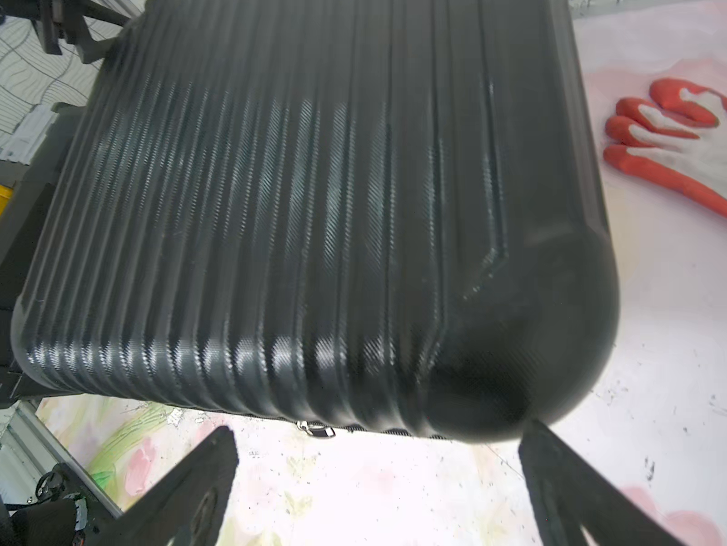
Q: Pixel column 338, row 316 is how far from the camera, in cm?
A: 11.8
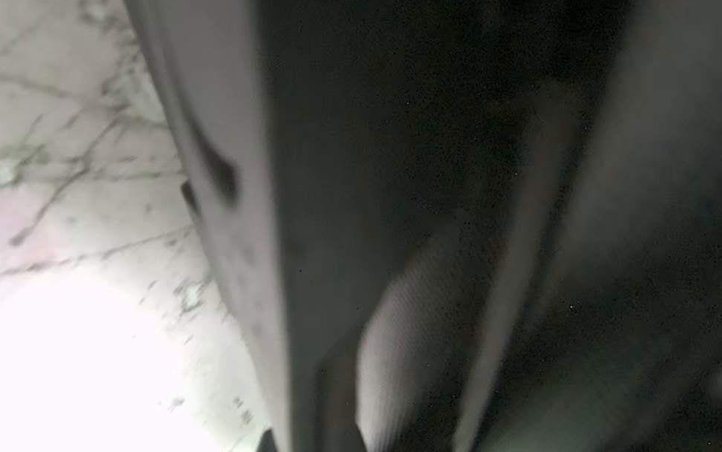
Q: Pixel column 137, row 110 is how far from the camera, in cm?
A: 10.1
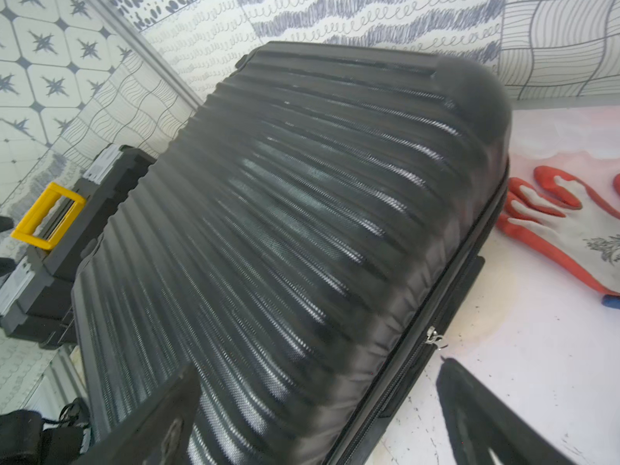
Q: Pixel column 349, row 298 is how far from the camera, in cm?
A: 15.4
